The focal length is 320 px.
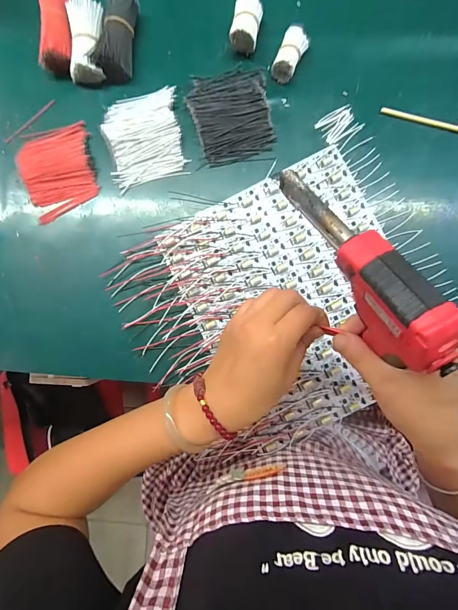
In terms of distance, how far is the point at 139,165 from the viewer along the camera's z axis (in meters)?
0.40

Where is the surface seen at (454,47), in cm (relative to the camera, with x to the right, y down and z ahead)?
(25.9, -29.7, 39.9)

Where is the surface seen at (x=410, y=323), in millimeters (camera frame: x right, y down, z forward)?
(101, 11, 186)

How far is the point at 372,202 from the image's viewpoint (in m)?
0.40

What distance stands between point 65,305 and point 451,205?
47.8 centimetres

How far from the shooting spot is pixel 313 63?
0.41m

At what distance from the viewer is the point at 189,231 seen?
1.303 feet

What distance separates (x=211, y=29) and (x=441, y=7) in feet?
0.88

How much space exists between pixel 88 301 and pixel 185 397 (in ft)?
0.64

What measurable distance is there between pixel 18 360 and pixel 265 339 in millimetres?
332

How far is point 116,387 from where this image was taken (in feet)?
2.21

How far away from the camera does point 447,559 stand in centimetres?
21.6

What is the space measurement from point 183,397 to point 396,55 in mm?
462

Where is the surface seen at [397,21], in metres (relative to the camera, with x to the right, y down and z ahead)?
(0.199, -0.337, 0.408)

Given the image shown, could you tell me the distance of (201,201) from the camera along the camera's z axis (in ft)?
1.32

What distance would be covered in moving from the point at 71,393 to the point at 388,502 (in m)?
0.60

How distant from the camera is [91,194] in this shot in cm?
40.5

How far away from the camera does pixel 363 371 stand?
253 mm
